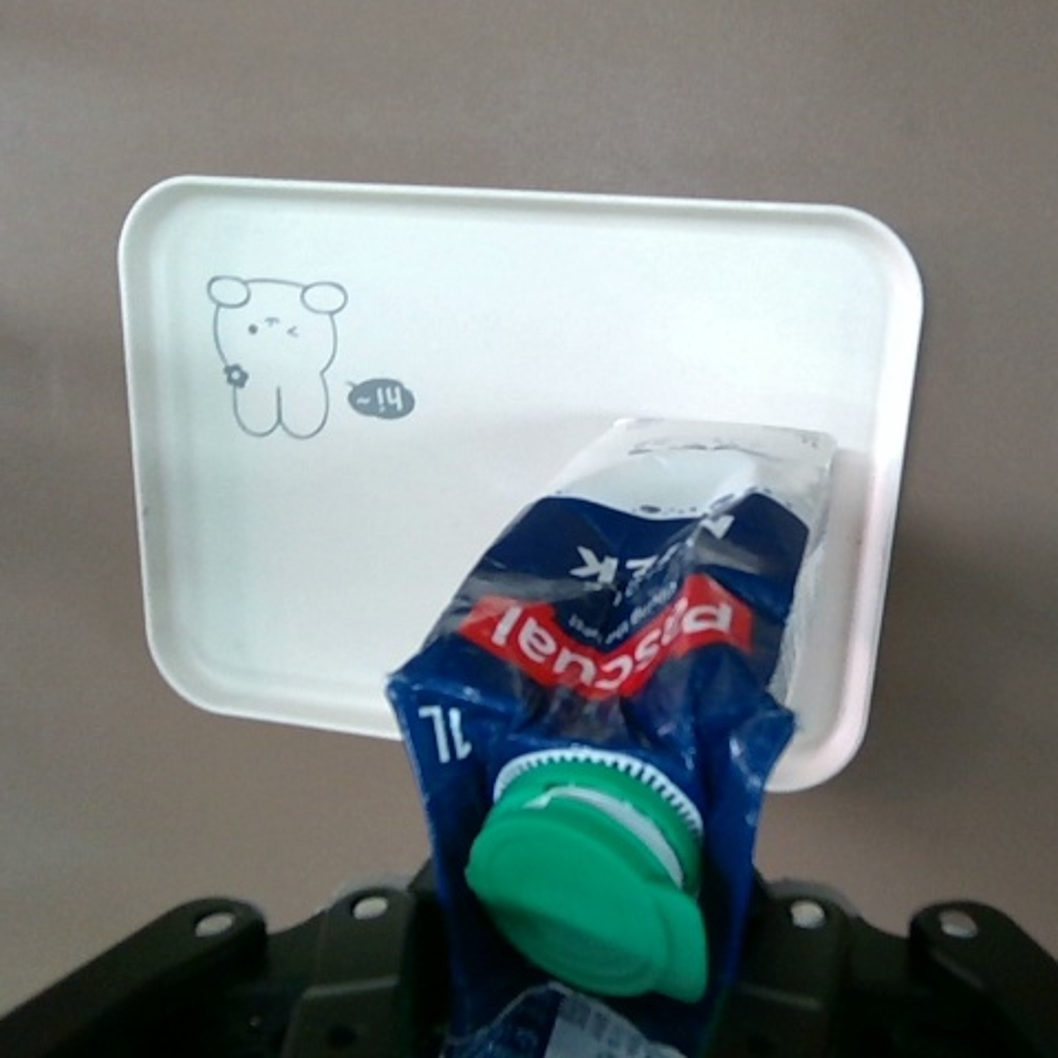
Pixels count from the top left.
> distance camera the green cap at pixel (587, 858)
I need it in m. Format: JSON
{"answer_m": 0.108}
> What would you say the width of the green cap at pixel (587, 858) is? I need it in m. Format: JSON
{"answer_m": 0.032}
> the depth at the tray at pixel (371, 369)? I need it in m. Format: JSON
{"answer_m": 0.341}
